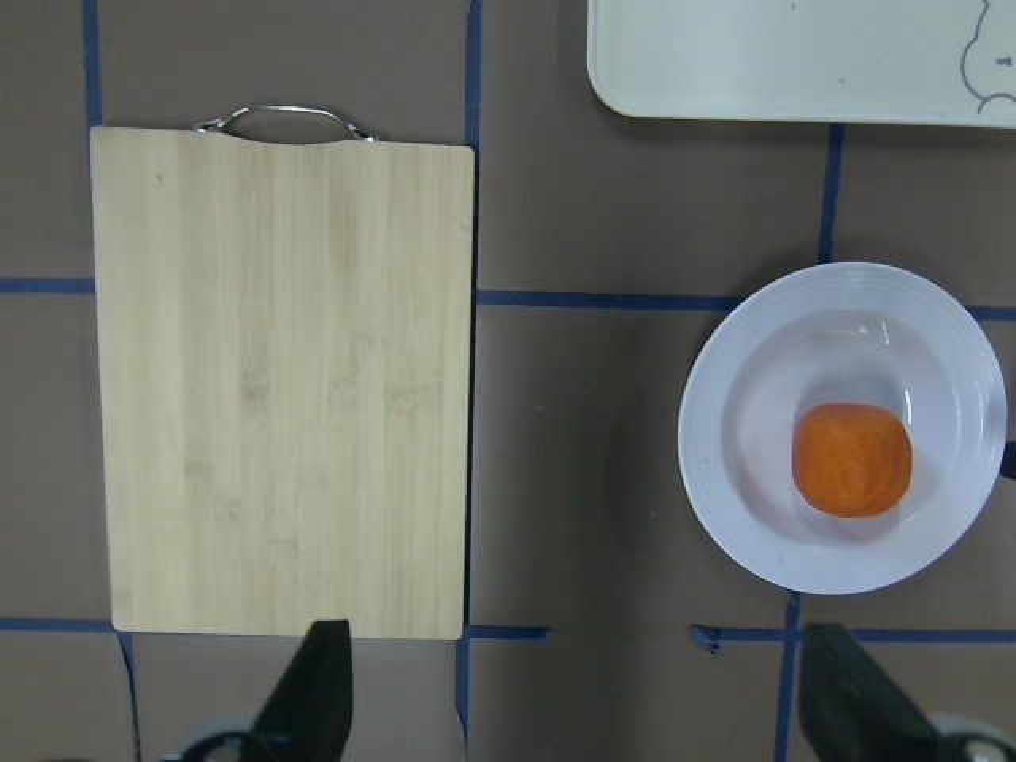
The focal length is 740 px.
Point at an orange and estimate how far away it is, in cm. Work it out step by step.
Pixel: (851, 448)
Endpoints: (852, 404), (852, 516)
Size in the image = 516 - 404 = 112 px
Physical size ≈ 7.3 cm
Distance = focal length · physical size / size in the image = 740 · 7.3 / 112 = 48.2 cm
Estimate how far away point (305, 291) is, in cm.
48.9
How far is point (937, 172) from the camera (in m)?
0.498
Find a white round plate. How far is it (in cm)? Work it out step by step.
Pixel: (842, 332)
Endpoints: (842, 262), (842, 592)
Size in the image = 592 - 262 = 330 px
Physical size ≈ 22.7 cm
Distance = focal length · physical size / size in the image = 740 · 22.7 / 330 = 50.9 cm
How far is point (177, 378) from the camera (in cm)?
49.5
